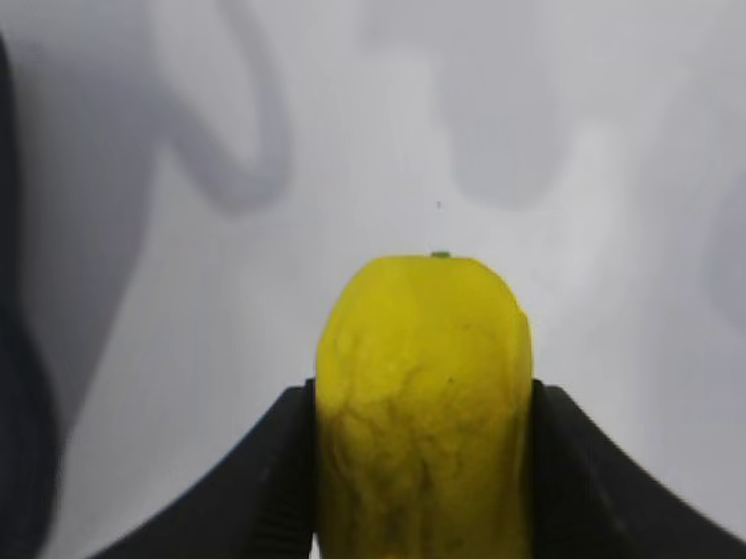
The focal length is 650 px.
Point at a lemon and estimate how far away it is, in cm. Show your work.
Position in the image: (426, 360)
Edges: (317, 443), (528, 443)
Size in pixels = 528 - 317 = 211 px
True size ≈ 3.4 cm
Depth = focal length * true size / size in pixels = 650 * 3.4 / 211 = 10.5 cm
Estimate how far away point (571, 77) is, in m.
0.262
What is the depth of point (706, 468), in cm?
24.4
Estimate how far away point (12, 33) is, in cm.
27.9
